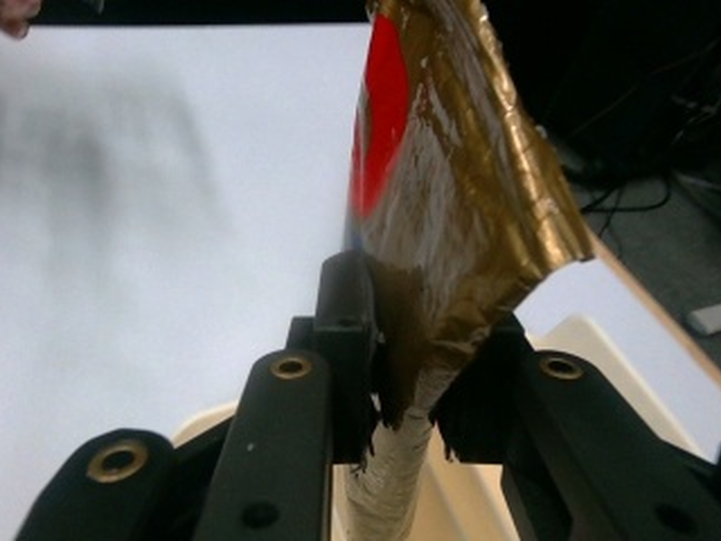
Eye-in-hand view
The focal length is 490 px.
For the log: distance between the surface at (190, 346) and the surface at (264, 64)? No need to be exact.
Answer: 386 millimetres.
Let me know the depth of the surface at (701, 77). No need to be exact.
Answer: 1535 millimetres.
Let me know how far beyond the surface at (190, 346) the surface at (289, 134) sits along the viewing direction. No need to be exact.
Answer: 172 millimetres.
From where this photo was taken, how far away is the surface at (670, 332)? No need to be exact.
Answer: 413 millimetres.
